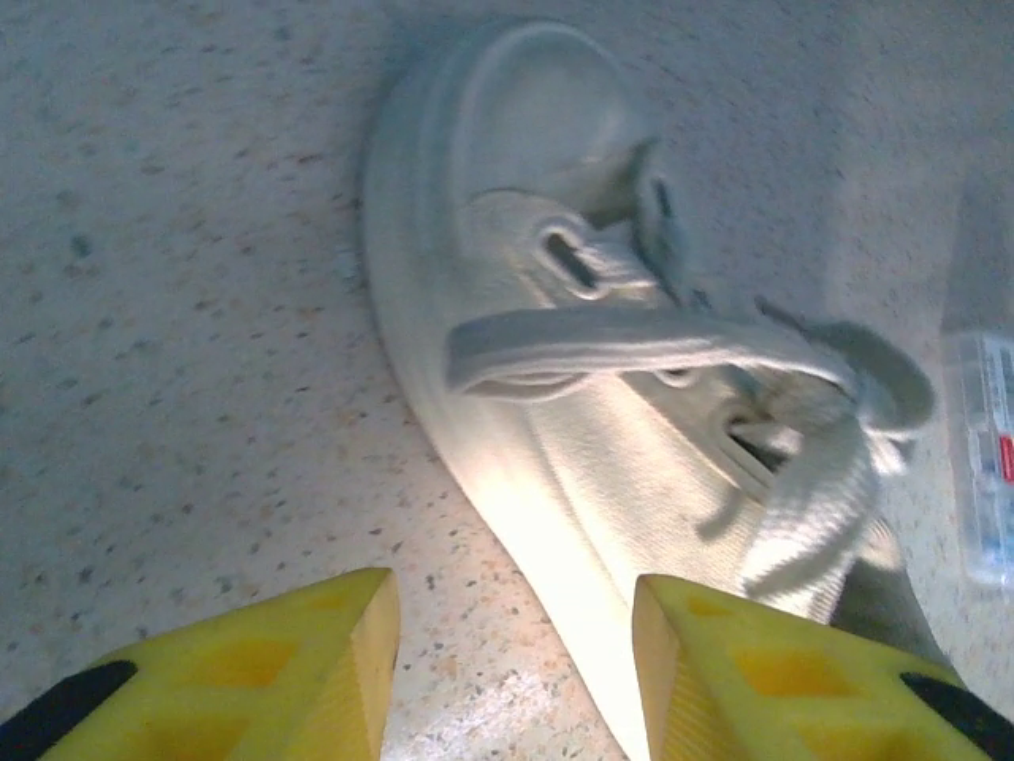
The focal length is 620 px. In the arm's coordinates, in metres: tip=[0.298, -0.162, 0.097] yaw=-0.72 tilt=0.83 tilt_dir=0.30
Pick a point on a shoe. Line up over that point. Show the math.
Shoe: pixel (636, 424)
Going straight down, the gripper lands at: (359, 562)
Gap right in the picture ≈ 0.048 m
Gap up in the picture ≈ 0.034 m
Picture right, in the arm's axes = (cos(yaw), sin(yaw)) = (cos(-0.72), sin(-0.72)) = (0.752, -0.659)
Picture up, in the arm's axes = (-sin(yaw), cos(yaw)) = (0.659, 0.752)
Move = gap right × picture right + gap up × picture up = 0.048 × (0.752, -0.659) + 0.034 × (0.659, 0.752) = (0.059, -0.006) m
Goal = tip + move = (0.298, -0.162) + (0.059, -0.006) = (0.357, -0.168) m
Length of the move = √(0.059² + (-0.006)²) = 0.059 m
Lined up to begin with (within 0.02 m)? 0.059 ≥ 0.02, so no
